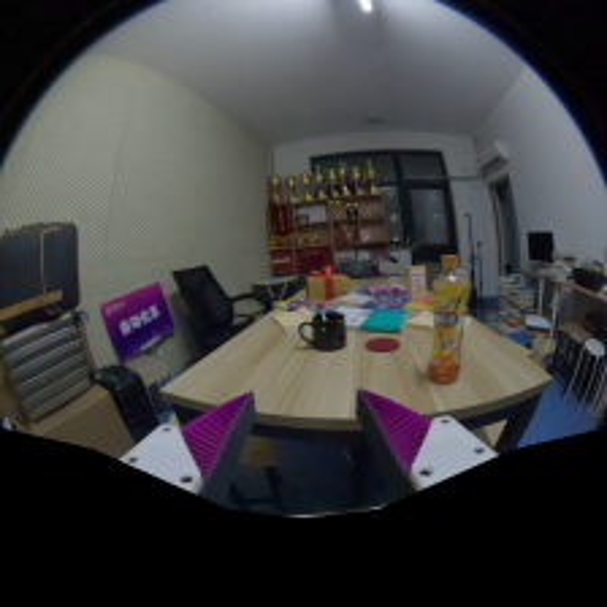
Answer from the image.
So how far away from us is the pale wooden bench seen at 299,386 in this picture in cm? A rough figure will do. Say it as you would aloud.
Forty-two centimetres.
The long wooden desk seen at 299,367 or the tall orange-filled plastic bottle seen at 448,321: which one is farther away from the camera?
The long wooden desk.
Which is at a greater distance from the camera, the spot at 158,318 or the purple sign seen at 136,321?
The spot at 158,318.
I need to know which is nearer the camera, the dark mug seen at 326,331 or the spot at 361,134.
The dark mug seen at 326,331.
